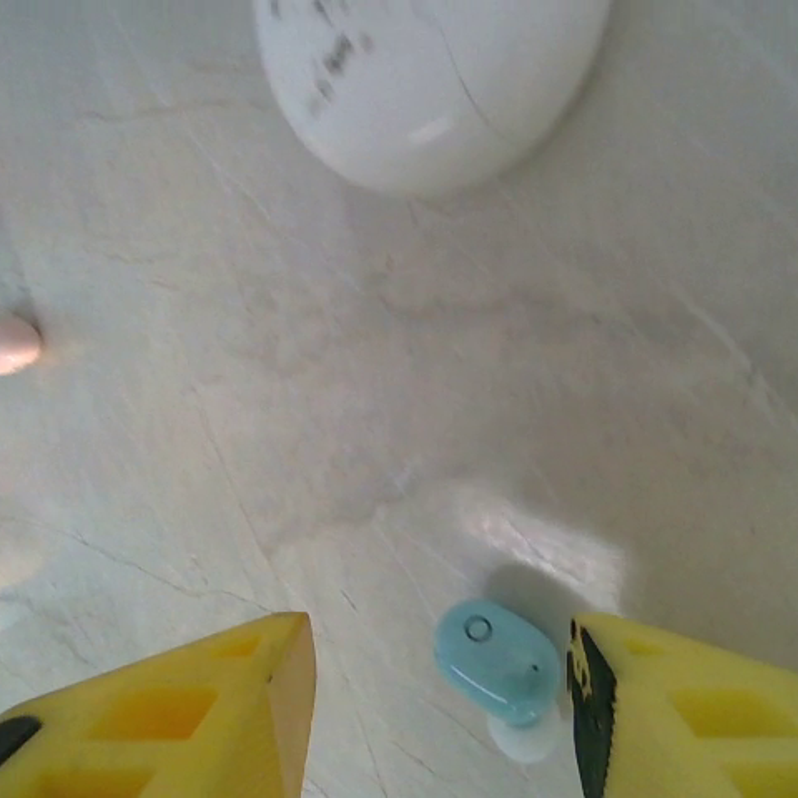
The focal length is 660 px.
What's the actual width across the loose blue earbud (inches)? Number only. 0.6
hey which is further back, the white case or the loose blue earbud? loose blue earbud
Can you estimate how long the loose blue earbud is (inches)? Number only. 1.0
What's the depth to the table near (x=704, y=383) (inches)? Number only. 3.3
